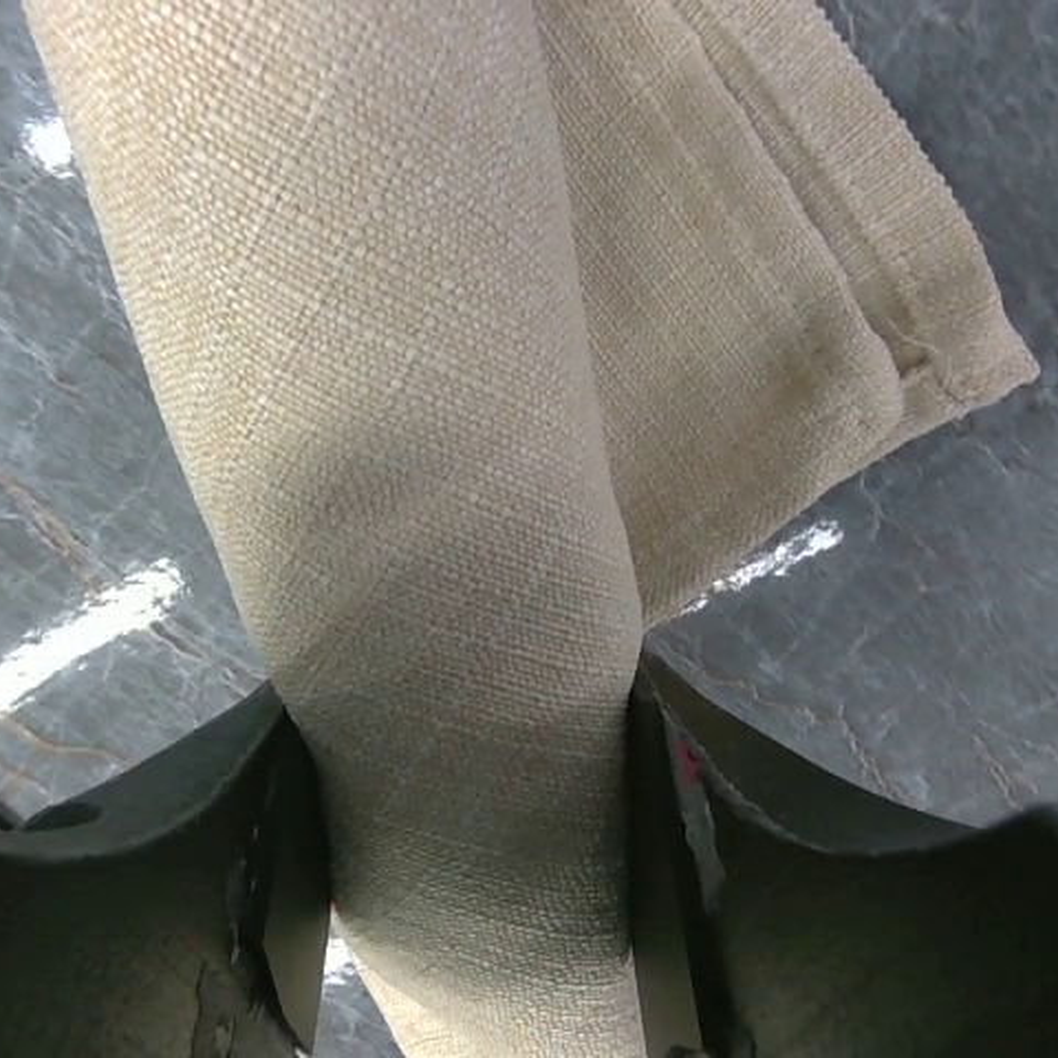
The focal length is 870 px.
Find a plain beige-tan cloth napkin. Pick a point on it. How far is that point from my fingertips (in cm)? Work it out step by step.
Where the fingertips would meet: at (478, 651), depth ≈ 14.9 cm
Plain beige-tan cloth napkin: at (525, 298), depth ≈ 9.3 cm
Forward = object depth - fingertip depth = 9.3 - 14.9 = -5.6 cm
Right of the fingertips ≈ 0.6 cm
Down from the fingertips ≈ -4.6 cm
Straight-line distance = sqrt(forward^2 + right^2 + down^2) = sqrt((-5.6)^2 + 0.6^2 + (-4.6)^2) = 7.3 cm
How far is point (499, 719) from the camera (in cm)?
10.2
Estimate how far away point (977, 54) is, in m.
0.106
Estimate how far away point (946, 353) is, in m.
0.117
